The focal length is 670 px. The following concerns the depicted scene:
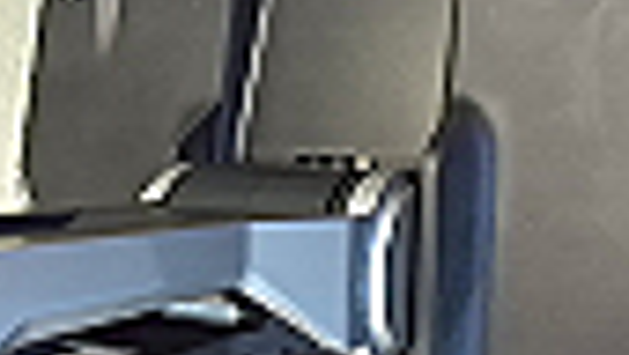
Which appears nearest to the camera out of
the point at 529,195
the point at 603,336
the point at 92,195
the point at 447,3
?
the point at 603,336

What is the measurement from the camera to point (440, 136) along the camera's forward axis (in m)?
0.414

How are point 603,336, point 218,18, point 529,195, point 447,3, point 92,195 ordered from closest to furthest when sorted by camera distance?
point 603,336, point 529,195, point 447,3, point 218,18, point 92,195

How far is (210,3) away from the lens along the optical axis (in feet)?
1.836

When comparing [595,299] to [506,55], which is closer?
[595,299]

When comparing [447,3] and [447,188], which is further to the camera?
[447,3]

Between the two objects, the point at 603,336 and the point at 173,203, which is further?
the point at 173,203

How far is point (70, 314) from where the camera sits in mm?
220

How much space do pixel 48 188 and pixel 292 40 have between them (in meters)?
0.266

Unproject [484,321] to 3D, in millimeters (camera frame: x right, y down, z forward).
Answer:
(105, 89, 401)

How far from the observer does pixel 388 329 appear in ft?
1.224

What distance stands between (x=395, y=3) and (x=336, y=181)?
19.0cm

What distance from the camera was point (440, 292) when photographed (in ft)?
1.313

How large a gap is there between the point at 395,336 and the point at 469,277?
6.3 cm

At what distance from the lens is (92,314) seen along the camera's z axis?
0.227 metres

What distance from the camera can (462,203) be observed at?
40.9cm

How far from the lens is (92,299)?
226 mm

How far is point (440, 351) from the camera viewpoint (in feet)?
1.317

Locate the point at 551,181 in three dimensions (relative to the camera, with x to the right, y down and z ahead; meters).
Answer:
(0.145, 0.002, 0.396)

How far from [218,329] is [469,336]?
0.160 m

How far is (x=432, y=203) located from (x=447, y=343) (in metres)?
0.089

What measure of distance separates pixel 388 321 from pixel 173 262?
0.512ft

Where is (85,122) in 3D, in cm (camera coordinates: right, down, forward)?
(-20.1, -4.9, 61.8)
